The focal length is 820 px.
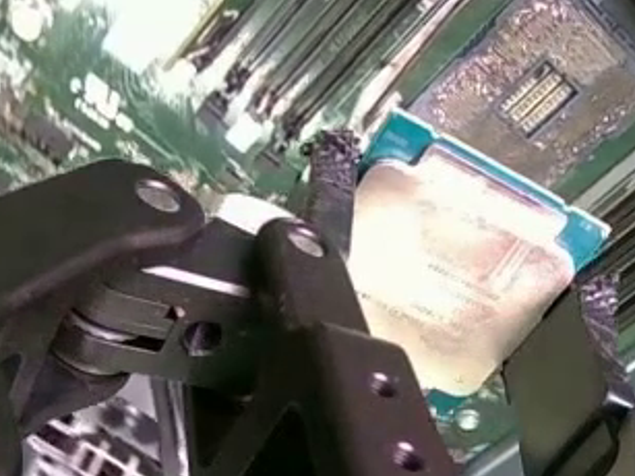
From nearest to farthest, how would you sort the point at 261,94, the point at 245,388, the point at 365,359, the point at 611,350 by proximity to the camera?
the point at 365,359
the point at 245,388
the point at 611,350
the point at 261,94

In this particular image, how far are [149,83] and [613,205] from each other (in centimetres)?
14.4

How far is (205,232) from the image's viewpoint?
0.11 metres

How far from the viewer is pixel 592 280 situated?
14.7cm

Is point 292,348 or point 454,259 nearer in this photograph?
point 292,348

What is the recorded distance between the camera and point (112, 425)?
0.32 metres

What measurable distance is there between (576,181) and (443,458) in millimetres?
184

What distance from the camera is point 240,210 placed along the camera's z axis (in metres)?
0.12

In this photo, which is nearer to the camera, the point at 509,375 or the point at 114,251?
the point at 114,251

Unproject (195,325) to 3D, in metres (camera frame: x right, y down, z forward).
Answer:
(-0.016, 0.011, 0.107)

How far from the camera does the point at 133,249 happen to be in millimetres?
97

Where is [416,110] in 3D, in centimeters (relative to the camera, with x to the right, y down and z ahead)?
(2.9, -3.6, 23.8)

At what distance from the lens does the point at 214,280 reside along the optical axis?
104 millimetres

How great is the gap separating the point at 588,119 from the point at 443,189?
4.59 inches

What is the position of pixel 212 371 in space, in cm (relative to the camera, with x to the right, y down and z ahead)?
(-1.4, 1.7, 10.7)

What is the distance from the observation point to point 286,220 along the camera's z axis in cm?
11.6

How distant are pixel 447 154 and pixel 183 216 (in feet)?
0.17

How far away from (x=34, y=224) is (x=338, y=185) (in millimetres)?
54

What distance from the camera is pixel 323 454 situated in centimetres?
7.7

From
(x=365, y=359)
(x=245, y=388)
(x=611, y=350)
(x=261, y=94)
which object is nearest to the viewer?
(x=365, y=359)

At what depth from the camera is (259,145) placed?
236 mm

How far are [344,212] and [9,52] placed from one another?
160mm
